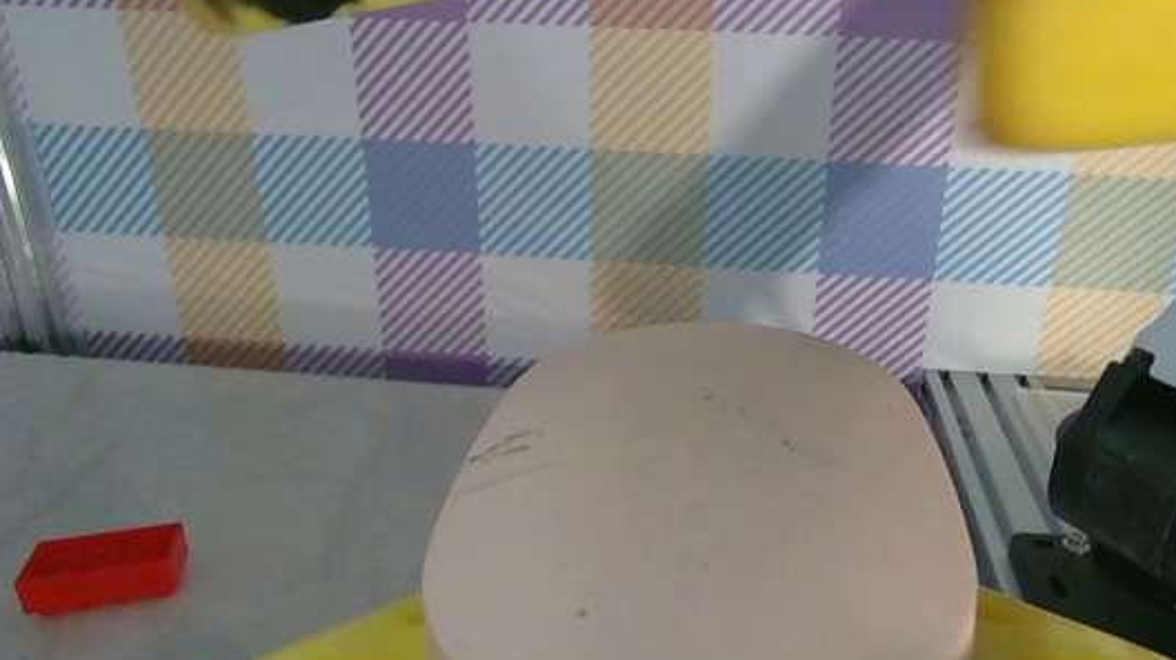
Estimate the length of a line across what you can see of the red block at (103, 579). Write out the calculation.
Actual span ≈ 3.5 cm
Edge pixels: (97, 535), (107, 605)
Apparent span = sqrt((107 - 97)^2 + (605 - 535)^2) = 71 px
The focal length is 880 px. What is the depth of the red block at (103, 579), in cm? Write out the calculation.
Depth = focal length * actual span / apparent span = 880 * 3.5 / 71 = 43.4 cm
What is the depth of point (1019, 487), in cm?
54.5
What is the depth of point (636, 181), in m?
0.66
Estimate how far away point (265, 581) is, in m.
0.44
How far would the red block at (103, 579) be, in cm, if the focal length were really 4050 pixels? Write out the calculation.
Depth = focal length * actual span / apparent span = 4050 * 3.5 / 71 = 199.6 cm
